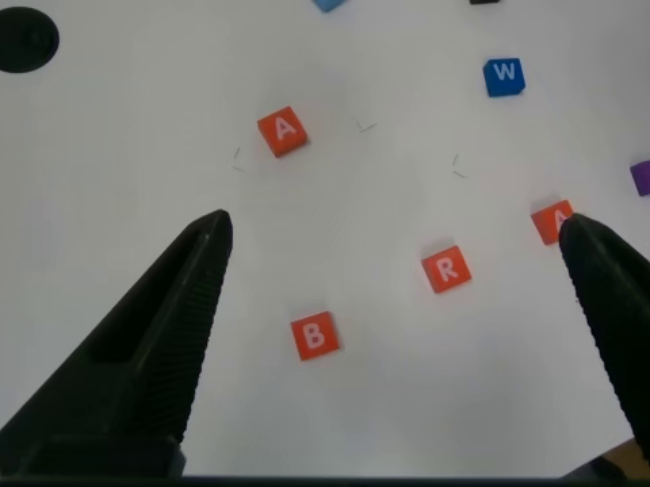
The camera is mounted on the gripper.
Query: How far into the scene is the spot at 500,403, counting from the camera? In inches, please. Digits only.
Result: 13.3
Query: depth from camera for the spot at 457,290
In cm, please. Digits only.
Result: 35.2
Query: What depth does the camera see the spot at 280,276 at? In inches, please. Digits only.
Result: 13.6
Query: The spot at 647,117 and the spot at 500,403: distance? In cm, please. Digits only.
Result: 30.9
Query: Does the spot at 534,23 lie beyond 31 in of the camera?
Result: No.
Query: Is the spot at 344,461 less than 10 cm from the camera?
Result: No.
